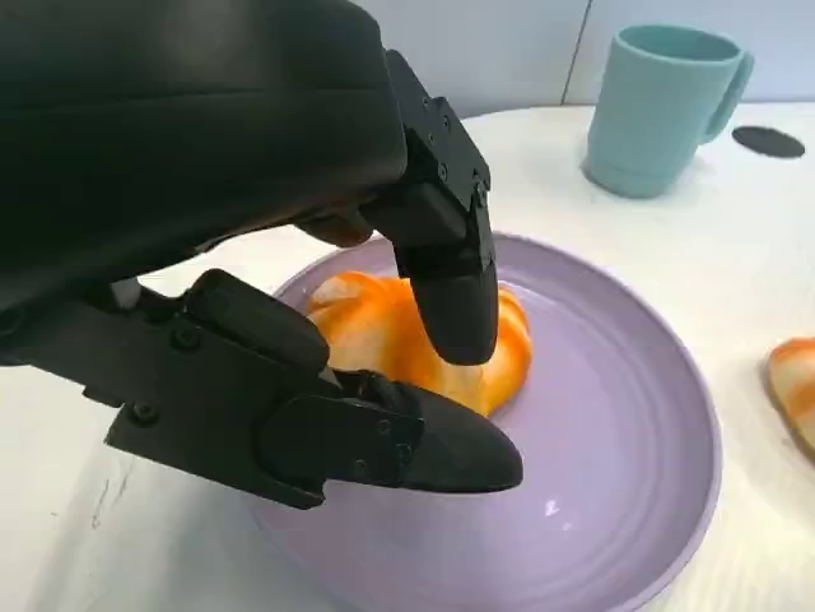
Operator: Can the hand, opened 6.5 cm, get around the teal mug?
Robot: no
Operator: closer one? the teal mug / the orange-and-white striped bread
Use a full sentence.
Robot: Between the teal mug and the orange-and-white striped bread, the one more in the foreground is the orange-and-white striped bread.
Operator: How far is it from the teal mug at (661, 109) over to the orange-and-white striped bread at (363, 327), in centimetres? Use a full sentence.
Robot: The distance from the teal mug to the orange-and-white striped bread is 24.6 cm.
